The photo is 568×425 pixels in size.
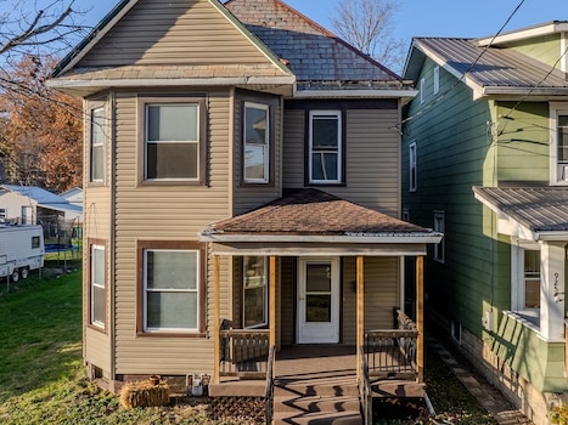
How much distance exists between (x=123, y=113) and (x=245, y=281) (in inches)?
162

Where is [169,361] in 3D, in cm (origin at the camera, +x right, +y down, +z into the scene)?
(-224, 290, 882)

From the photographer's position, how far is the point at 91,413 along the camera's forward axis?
313 inches

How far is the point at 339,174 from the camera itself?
1033 centimetres

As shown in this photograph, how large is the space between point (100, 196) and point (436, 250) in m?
9.48

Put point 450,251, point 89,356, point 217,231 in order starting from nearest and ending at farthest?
point 217,231 → point 89,356 → point 450,251

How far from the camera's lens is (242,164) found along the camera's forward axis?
29.6 feet

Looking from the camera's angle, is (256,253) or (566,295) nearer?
(256,253)

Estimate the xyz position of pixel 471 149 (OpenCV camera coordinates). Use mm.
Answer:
(4408, -1491, 11072)

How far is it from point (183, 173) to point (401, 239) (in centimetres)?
428

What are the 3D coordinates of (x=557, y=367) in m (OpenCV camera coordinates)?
(4.66, 2.65, 8.23)

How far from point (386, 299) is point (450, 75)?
20.5 feet

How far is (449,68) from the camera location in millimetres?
11096

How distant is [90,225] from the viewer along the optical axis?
939cm

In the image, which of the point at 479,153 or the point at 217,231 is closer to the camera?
the point at 217,231

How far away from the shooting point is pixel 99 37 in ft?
28.6

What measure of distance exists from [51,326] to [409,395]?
1066 cm

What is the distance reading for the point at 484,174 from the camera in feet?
34.2

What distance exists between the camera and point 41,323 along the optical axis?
540 inches

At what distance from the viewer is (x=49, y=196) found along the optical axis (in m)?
30.9

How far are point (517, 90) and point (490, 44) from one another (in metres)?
2.25

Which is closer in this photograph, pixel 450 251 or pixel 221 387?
pixel 221 387

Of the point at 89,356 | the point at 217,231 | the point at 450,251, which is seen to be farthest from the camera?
the point at 450,251
